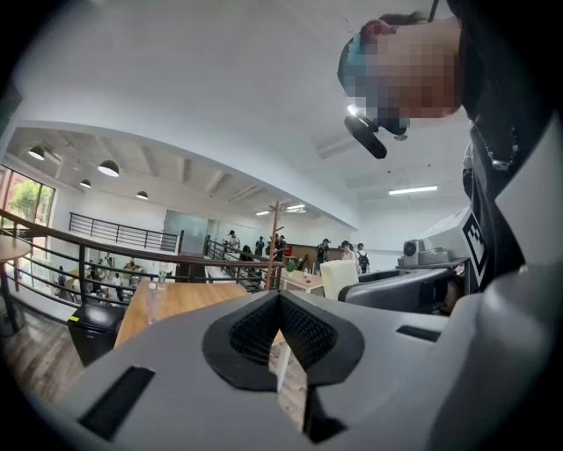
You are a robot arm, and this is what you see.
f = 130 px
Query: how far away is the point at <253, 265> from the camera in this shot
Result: 1.71 metres
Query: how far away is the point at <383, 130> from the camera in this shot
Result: 1.64 metres
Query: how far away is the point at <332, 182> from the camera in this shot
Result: 3.06 metres
